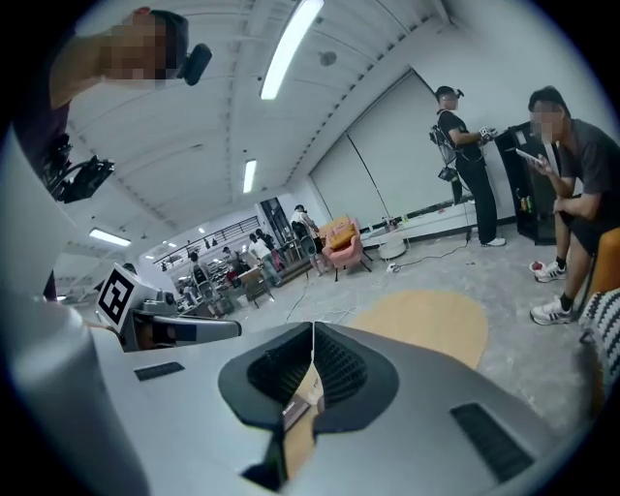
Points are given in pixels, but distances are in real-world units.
pixel 230,234 to pixel 231,197 dist: 1.34 m
pixel 420,333 to pixel 244,232 dist: 5.42 m
farther one between pixel 287,167 and pixel 230,234: Pixel 230,234
how much farther pixel 244,232 is than pixel 203,170: 2.50 m
